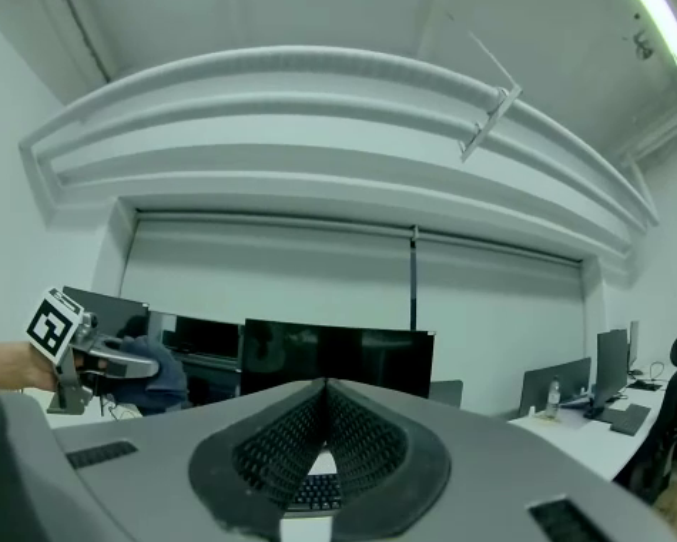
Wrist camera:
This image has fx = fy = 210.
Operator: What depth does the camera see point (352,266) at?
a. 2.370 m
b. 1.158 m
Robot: b. 1.158 m
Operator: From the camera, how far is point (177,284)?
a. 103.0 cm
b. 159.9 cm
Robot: a. 103.0 cm
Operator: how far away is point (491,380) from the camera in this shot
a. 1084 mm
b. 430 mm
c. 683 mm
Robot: a. 1084 mm
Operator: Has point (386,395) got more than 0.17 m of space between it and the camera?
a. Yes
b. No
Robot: b. No
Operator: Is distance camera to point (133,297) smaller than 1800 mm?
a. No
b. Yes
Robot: b. Yes
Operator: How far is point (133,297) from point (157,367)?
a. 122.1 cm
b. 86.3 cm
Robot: a. 122.1 cm
